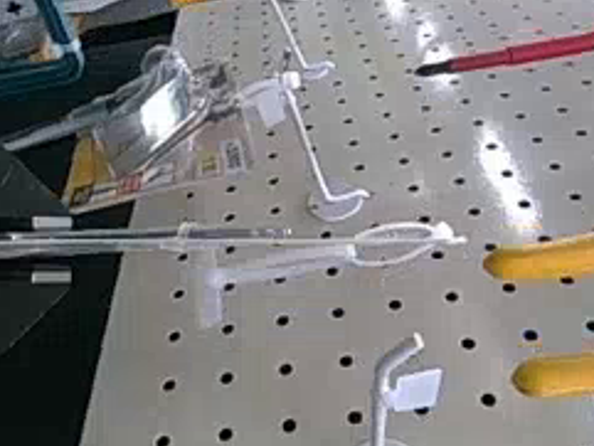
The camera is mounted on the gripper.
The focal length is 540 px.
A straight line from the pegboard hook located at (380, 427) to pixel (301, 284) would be 13.2 cm long.
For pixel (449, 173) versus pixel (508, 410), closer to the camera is pixel (508, 410).
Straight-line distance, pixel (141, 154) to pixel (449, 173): 19.7 cm.
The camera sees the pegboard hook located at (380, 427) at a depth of 17.2 cm.
